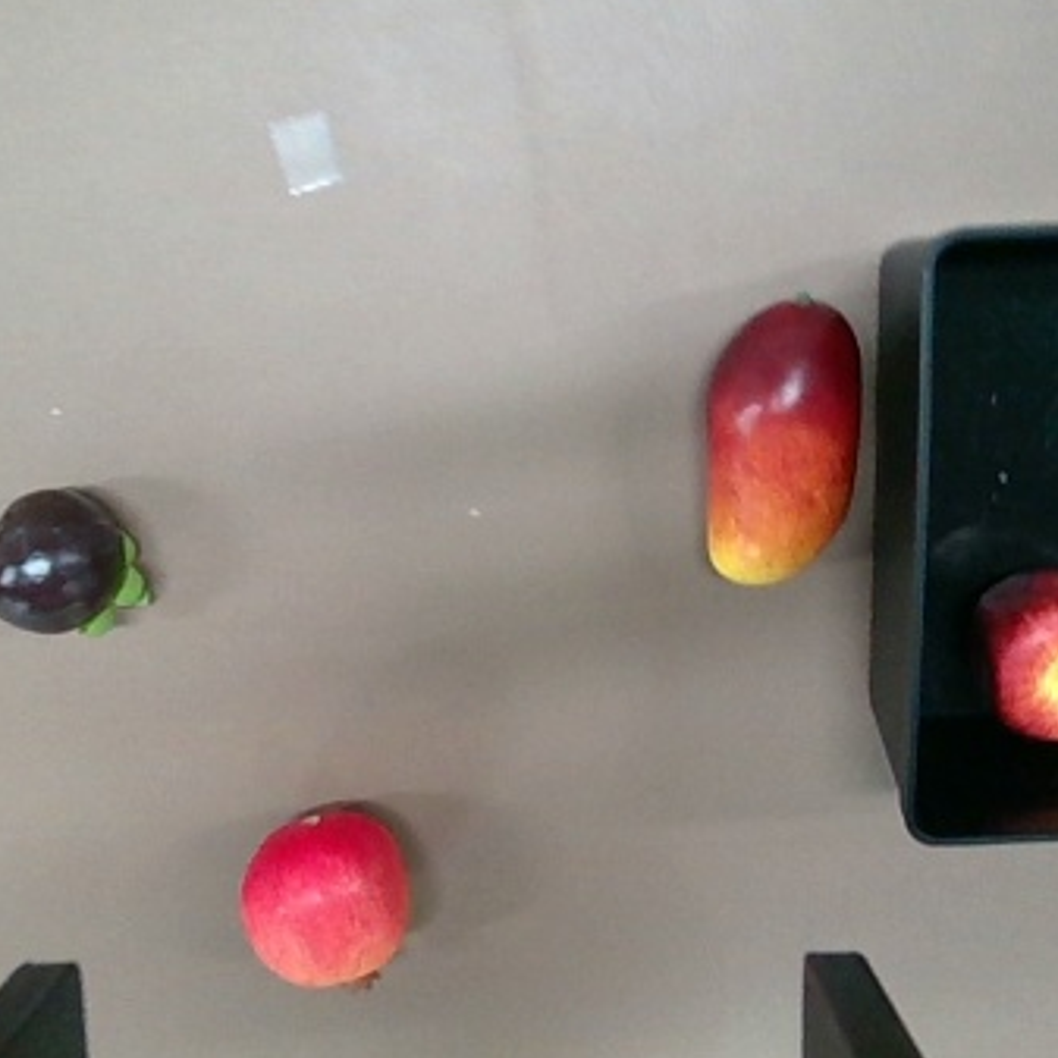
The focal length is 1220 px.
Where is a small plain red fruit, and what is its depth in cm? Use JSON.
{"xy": [324, 896], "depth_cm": 53.9}
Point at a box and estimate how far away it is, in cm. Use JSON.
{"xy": [1037, 346], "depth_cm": 52.6}
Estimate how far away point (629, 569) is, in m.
0.558
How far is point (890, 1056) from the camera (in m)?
0.123
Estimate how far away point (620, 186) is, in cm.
51.2
